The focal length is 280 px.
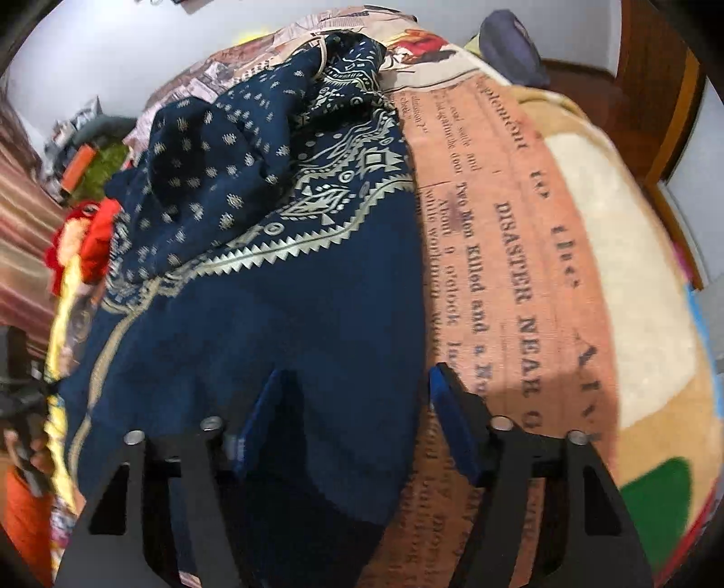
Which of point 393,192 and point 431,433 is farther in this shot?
point 393,192

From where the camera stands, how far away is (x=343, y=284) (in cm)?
13.3

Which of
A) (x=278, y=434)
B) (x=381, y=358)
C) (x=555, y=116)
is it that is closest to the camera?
(x=278, y=434)

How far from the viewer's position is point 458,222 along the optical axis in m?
0.15

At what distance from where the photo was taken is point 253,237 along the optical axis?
165 mm

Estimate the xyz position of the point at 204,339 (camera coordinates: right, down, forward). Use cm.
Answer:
(-7.4, 2.0, 12.4)

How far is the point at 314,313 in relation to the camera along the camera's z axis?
0.13 m

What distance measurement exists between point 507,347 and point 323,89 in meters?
0.27

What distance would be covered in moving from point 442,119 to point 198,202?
8.19 inches

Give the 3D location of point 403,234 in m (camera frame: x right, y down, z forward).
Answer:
(0.026, -0.034, 0.138)

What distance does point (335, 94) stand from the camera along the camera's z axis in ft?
0.66

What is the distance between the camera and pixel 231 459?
0.06 meters

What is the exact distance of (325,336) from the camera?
12.2cm

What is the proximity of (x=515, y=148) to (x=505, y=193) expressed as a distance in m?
0.04

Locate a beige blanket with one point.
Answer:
(611, 281)

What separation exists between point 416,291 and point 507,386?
61 mm

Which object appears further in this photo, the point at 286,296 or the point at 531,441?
the point at 286,296

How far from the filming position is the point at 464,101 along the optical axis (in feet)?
0.62

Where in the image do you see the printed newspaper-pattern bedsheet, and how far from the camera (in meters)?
(512,272), 0.123 meters
